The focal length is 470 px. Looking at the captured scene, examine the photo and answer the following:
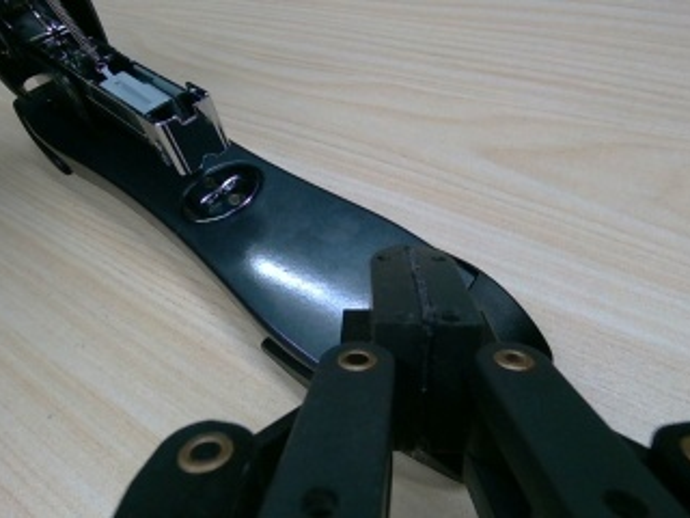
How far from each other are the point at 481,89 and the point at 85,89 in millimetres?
149

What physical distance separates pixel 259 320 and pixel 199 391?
2.6 centimetres

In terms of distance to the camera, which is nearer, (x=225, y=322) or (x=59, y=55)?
(x=225, y=322)

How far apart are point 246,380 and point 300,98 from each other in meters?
0.13

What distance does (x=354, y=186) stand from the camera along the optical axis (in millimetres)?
168

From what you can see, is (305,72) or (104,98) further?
(305,72)

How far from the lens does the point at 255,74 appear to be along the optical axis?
229mm

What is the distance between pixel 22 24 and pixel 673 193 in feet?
0.77

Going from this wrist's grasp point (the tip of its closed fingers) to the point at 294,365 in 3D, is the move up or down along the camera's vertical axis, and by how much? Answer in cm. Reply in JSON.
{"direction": "down", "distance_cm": 2.1}

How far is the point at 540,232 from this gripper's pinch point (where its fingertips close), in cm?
5.8

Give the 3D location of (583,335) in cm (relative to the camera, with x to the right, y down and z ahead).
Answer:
(6.2, 2.0, 11.9)

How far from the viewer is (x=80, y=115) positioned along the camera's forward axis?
0.18 meters

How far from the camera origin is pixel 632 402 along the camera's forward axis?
107 millimetres

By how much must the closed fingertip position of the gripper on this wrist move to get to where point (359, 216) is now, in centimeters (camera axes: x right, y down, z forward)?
(-1.0, -1.9, 2.6)

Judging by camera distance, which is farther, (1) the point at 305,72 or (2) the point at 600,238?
(1) the point at 305,72

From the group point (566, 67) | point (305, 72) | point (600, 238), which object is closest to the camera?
point (600, 238)

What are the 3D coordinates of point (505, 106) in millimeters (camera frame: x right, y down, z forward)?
(64, -61, 184)

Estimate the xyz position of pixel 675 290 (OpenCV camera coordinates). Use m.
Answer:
(0.090, 0.009, 0.123)

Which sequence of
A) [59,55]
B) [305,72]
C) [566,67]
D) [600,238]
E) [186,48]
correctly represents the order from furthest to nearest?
[186,48] → [305,72] → [566,67] → [59,55] → [600,238]

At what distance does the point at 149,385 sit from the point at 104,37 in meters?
0.15

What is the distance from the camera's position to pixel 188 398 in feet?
0.41

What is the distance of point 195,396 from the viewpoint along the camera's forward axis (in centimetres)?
12.6

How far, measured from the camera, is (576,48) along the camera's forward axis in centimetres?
20.2

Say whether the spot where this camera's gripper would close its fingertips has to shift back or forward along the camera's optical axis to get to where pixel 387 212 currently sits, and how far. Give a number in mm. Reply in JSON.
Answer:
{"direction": "forward", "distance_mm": 46}

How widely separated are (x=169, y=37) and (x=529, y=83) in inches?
7.89

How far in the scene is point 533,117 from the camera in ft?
0.58

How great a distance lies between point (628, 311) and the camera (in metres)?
0.12
